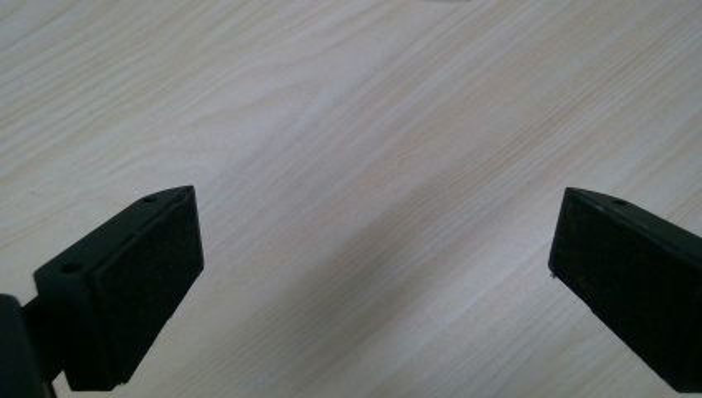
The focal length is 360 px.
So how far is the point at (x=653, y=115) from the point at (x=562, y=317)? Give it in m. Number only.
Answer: 0.118
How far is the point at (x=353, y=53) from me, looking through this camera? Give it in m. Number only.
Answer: 0.190
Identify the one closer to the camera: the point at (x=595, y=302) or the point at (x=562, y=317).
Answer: point at (x=595, y=302)
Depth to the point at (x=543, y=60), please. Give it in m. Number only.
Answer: 0.192
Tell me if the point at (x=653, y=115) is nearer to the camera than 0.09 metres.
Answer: no
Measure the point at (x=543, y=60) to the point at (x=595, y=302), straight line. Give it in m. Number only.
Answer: 0.155
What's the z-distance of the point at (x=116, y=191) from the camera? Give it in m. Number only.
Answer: 0.174
